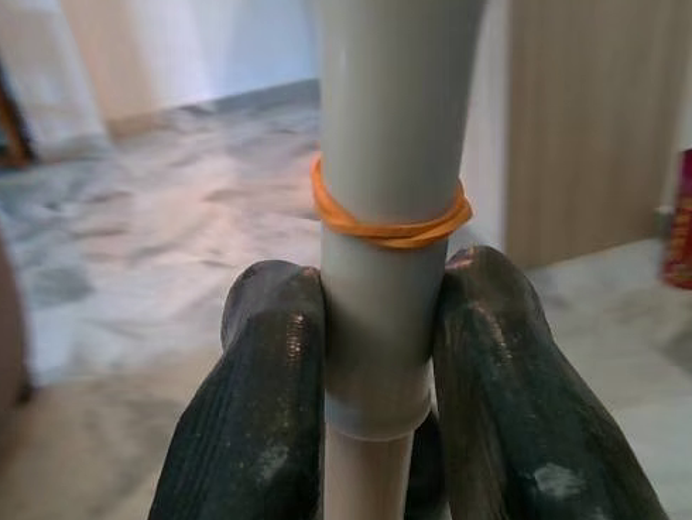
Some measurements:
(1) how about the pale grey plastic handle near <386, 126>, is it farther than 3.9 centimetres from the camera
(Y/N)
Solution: Y
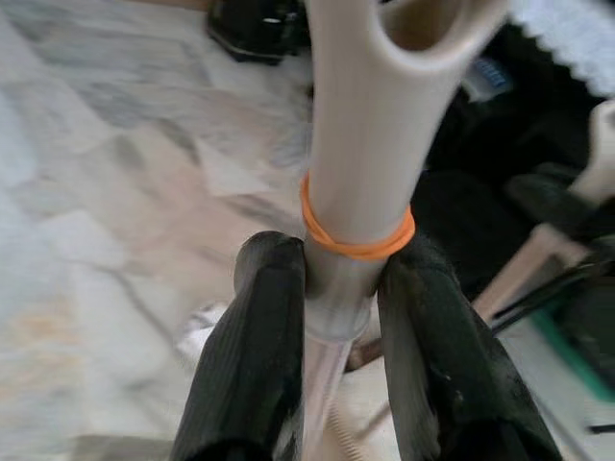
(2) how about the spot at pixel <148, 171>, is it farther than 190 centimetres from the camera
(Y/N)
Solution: N
